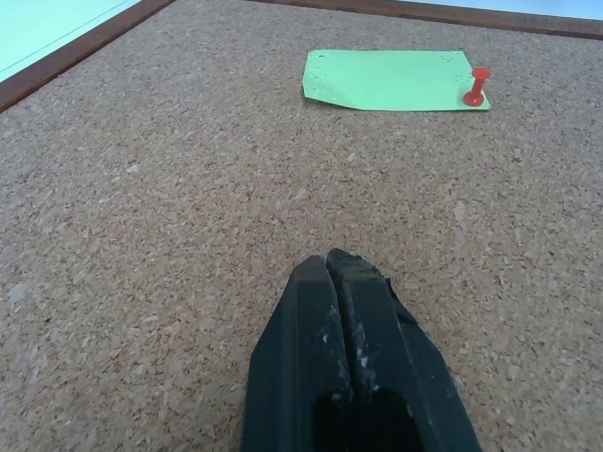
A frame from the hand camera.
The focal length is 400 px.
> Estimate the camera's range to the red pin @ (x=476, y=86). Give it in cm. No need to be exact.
15
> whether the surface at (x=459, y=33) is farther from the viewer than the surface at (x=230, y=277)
Yes.
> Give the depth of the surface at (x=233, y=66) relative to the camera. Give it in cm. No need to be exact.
19
